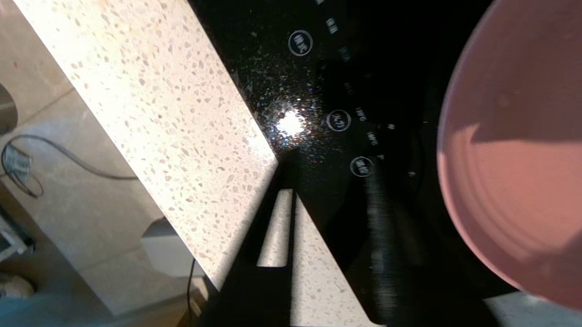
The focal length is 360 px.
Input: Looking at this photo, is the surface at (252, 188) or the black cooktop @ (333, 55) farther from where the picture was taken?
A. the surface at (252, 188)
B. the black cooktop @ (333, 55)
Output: A. the surface at (252, 188)
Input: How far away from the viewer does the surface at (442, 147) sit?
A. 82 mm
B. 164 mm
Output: B. 164 mm
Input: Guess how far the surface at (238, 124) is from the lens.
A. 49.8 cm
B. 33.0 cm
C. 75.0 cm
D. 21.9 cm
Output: D. 21.9 cm
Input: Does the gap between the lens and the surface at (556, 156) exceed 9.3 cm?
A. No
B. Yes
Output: B. Yes
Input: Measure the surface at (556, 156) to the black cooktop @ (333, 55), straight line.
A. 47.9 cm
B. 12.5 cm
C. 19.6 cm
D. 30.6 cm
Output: B. 12.5 cm
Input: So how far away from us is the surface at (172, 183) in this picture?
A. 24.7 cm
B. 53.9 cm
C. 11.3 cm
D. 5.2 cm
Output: A. 24.7 cm
